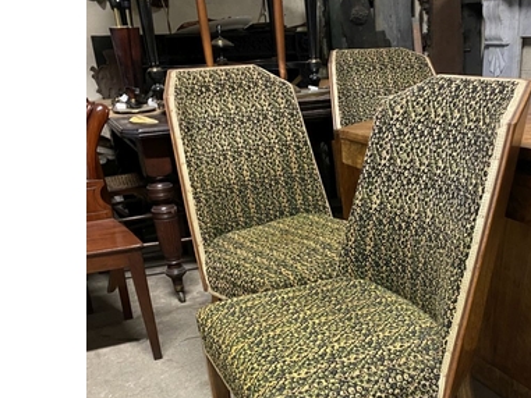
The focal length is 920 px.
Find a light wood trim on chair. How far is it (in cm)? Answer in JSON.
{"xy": [485, 259], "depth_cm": 153.2}
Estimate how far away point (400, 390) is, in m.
1.527
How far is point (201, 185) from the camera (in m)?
2.212
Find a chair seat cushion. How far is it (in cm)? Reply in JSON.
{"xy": [326, 363], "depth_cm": 153.3}
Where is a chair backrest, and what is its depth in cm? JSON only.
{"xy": [439, 201], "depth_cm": 162.8}
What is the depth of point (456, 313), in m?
1.550
